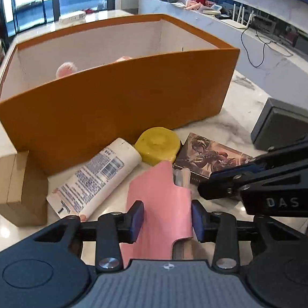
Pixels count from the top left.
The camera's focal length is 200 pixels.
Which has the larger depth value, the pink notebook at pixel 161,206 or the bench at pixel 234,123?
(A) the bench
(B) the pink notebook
(A) the bench
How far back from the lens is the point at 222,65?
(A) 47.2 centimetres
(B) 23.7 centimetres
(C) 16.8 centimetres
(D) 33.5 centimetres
(B) 23.7 centimetres
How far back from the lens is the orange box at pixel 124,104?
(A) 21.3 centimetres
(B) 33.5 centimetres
(A) 21.3 centimetres
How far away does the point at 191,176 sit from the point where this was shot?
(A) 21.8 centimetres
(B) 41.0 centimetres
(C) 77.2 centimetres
(A) 21.8 centimetres
